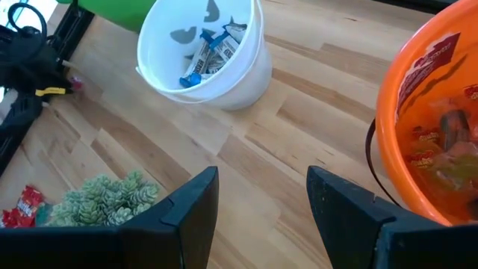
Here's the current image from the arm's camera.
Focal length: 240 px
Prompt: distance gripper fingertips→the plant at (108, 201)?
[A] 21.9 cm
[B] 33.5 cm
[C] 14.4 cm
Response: [A]

